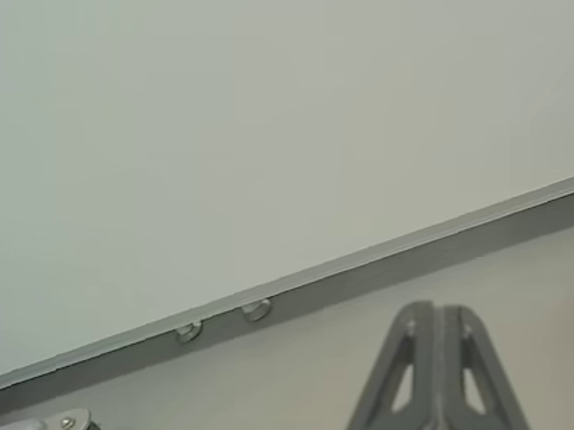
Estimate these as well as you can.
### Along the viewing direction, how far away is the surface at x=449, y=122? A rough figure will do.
About 70 centimetres.

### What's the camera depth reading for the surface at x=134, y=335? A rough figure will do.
About 92 centimetres.

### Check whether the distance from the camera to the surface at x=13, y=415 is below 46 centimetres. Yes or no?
No.

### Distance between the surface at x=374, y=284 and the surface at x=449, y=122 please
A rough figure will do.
About 27 centimetres.

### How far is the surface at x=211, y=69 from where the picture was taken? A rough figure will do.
About 70 centimetres.

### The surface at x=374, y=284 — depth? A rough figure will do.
About 89 centimetres.

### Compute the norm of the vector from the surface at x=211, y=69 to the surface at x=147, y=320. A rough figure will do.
About 35 centimetres.

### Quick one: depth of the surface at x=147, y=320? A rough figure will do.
About 89 centimetres.

